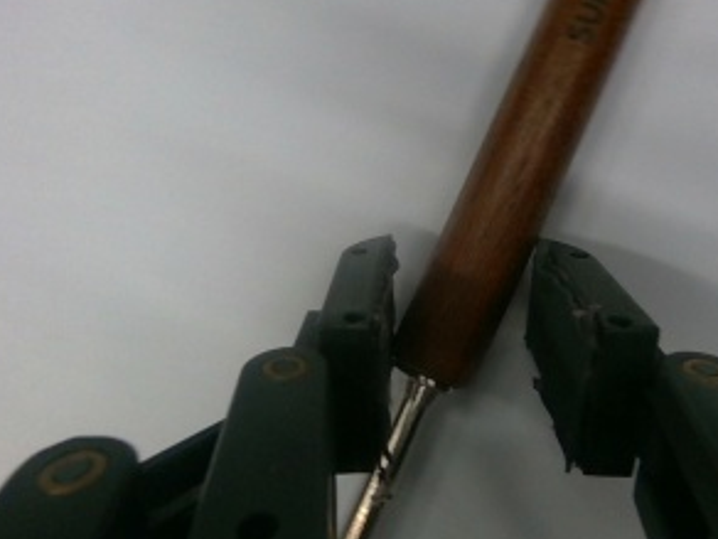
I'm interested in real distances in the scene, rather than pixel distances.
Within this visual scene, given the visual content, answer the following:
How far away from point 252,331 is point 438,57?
8.7 centimetres

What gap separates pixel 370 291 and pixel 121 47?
0.378 ft

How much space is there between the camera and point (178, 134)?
0.490 feet

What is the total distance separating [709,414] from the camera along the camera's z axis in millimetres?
59

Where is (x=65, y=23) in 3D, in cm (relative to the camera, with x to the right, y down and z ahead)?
(-8.2, -6.9, 15.6)

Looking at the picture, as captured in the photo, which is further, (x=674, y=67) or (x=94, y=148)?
(x=94, y=148)

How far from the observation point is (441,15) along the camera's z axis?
13.9cm

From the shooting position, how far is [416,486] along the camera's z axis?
135mm

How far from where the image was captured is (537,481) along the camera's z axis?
0.427ft

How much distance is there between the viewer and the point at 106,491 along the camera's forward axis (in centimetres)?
5.7

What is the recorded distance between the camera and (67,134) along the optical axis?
154 millimetres

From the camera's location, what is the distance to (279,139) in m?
0.14

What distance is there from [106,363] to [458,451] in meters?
0.10

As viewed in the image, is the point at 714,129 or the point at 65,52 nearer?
the point at 714,129

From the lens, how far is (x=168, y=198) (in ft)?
0.49

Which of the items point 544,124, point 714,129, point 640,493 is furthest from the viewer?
point 714,129

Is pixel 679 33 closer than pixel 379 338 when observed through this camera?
No

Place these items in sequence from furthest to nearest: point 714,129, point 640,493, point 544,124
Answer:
1. point 714,129
2. point 544,124
3. point 640,493

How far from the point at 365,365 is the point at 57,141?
12.4 centimetres

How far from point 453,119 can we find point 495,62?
0.73 inches

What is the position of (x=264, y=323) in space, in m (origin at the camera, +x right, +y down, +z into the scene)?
(-0.024, 0.014, 0.143)

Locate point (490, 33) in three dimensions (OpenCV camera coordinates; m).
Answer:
(0.035, -0.062, 0.137)
